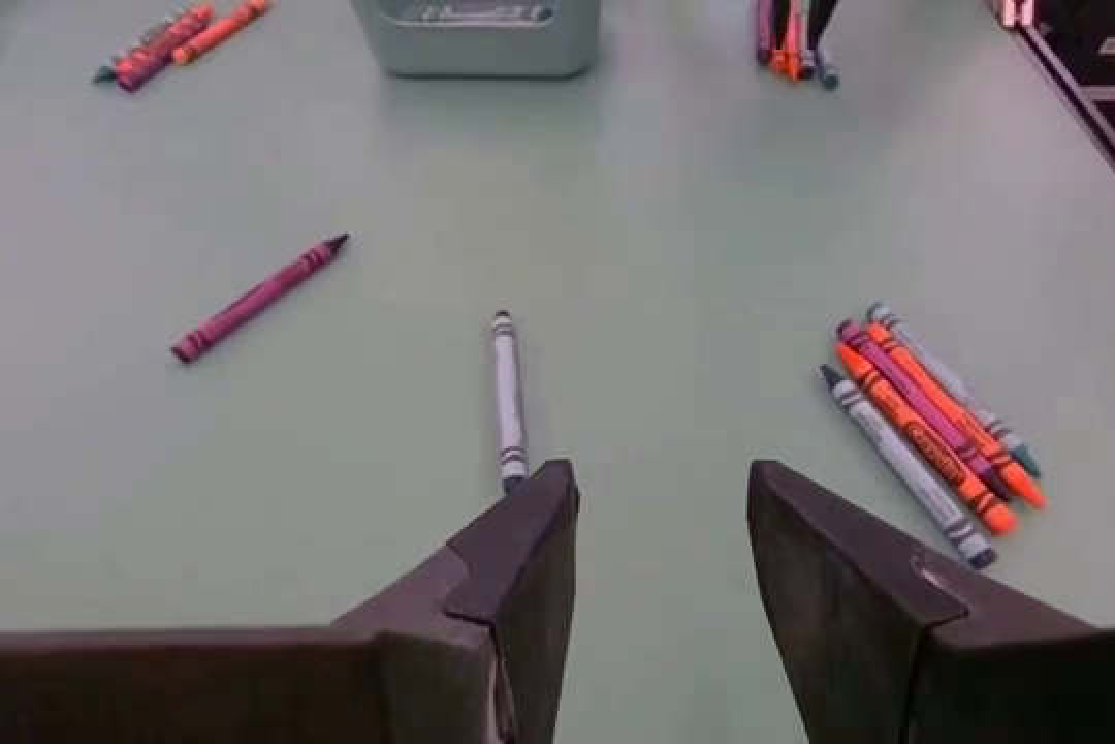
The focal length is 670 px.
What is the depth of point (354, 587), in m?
0.231
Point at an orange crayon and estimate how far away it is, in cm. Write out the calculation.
Location: (996, 515)
Endpoints: (837, 346), (1009, 530)
Span in pixels = sqrt((1009 - 837)^2 + (530 - 346)^2) = 252 px
Actual span: about 9.4 cm
Distance = focal length * actual span / span in pixels = 670 * 9.4 / 252 = 25.0 cm
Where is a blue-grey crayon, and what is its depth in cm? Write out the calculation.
Location: (936, 503)
Endpoints: (824, 366), (988, 563)
Span in pixels = sqrt((988 - 824)^2 + (563 - 366)^2) = 256 px
Actual span: about 9.3 cm
Distance = focal length * actual span / span in pixels = 670 * 9.3 / 256 = 24.3 cm
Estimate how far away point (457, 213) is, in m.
0.348
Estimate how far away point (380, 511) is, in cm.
24.7
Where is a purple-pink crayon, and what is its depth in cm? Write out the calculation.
Location: (211, 331)
Endpoints: (178, 356), (345, 236)
Span in pixels = sqrt((345 - 178)^2 + (356 - 236)^2) = 206 px
Actual span: about 9.3 cm
Distance = focal length * actual span / span in pixels = 670 * 9.3 / 206 = 30.2 cm
